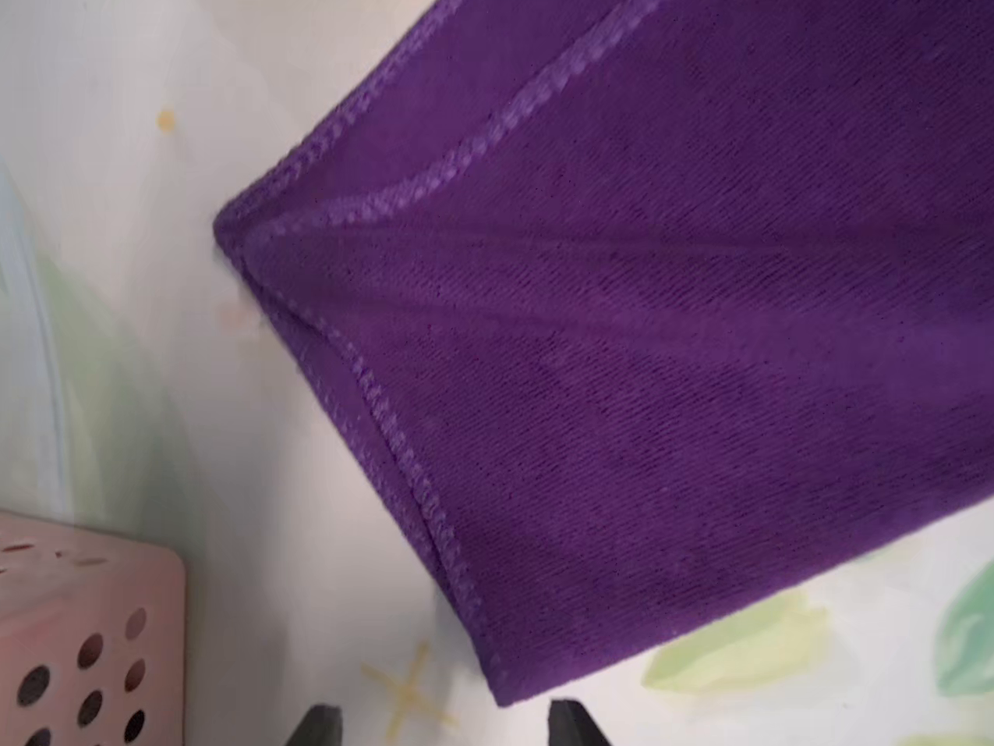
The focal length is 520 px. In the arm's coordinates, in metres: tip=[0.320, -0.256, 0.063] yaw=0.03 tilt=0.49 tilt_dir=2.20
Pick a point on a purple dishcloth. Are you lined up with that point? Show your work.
Purple dishcloth: at (734, 248)
Spot straight below the gripper: (499, 589)
Offset right in the picture: about 0.052 m
Offset up in the picture: about 0.079 m
Picture right, in the arm's axes = (cos(yaw), sin(yaw)) = (cos(0.03), sin(0.03)) = (1.000, 0.030)
Picture up, in the arm's axes = (-sin(yaw), cos(yaw)) = (-0.030, 1.000)
Move = offset right * picture right + offset up * picture up = 0.052 * (1.000, 0.030) + 0.079 * (-0.030, 1.000) = (0.050, 0.081) m
Target = tip + move = (0.320, -0.256) + (0.050, 0.081) = (0.370, -0.175) m
Length of the move = sqrt(0.050^2 + 0.081^2) = 0.095 m
Lined up (within 0.02 m)? 0.095 >= 0.02, so no
